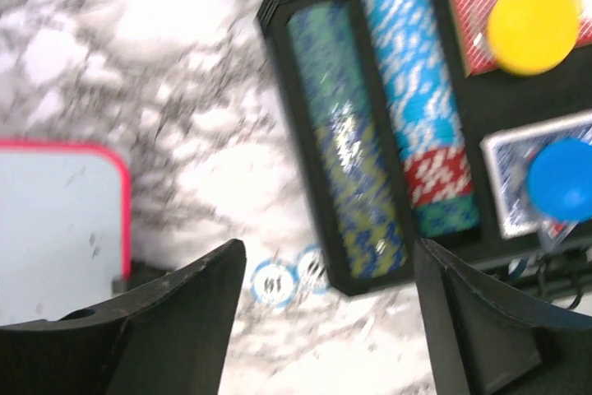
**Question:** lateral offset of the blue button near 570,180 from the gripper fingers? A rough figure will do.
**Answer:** 5 inches to the right.

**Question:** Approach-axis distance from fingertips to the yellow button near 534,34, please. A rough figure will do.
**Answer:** ~5 inches.

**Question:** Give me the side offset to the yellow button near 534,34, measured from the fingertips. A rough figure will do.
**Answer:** 4 inches to the right.

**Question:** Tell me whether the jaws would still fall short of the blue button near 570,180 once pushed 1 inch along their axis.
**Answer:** Yes.

